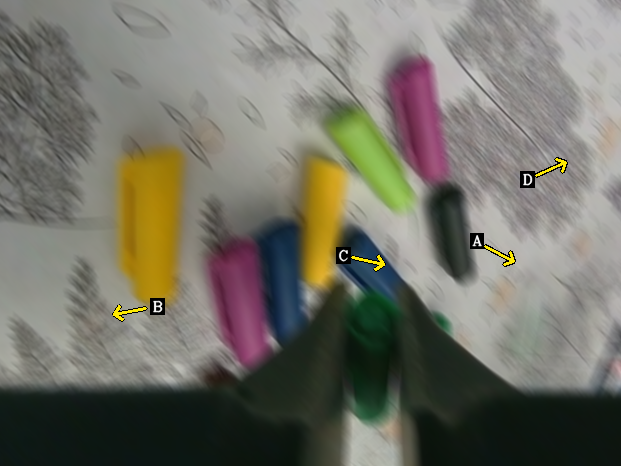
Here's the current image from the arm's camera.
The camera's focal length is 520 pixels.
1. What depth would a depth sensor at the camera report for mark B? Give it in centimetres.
The camera is 15.3 centimetres from mark B.
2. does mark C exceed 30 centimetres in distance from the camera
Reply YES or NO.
NO
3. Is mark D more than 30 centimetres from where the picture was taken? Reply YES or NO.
NO
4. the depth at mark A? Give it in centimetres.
It's 23.7 centimetres away.
